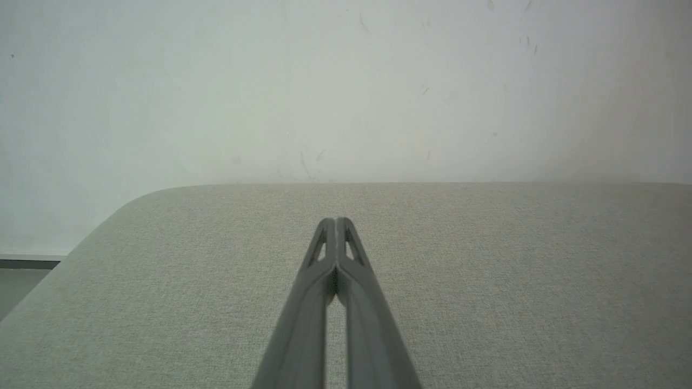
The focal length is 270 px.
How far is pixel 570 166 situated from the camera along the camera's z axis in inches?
21.40

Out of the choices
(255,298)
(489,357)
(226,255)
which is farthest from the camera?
(226,255)

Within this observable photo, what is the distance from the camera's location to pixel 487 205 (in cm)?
34.9

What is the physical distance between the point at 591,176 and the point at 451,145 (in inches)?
12.96

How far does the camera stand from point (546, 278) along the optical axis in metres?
0.24

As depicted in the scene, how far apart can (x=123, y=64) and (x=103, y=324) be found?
46.3 centimetres

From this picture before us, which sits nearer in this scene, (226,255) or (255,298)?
(255,298)

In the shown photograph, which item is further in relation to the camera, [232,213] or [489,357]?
[232,213]

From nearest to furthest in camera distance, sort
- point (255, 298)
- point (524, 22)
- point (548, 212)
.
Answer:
point (255, 298) < point (548, 212) < point (524, 22)

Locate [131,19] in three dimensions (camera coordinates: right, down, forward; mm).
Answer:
(-361, -287, 430)

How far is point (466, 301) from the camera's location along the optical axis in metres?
0.23

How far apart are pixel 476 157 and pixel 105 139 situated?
2.529 ft

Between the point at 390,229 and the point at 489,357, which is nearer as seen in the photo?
the point at 489,357

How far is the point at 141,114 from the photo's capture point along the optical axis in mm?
512

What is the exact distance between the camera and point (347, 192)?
1.284 feet

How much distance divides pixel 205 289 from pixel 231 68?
0.39 metres

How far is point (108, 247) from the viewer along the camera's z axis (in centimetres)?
31.0

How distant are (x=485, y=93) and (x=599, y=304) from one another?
1.248 ft

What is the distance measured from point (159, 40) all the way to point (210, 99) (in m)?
0.12

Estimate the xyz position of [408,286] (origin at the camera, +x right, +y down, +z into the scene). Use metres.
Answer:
(0.059, 0.090, 0.242)

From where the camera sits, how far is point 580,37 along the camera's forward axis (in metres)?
0.42

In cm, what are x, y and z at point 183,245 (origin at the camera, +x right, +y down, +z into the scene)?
(-19.0, 6.8, 30.9)

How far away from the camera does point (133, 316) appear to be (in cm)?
22.9
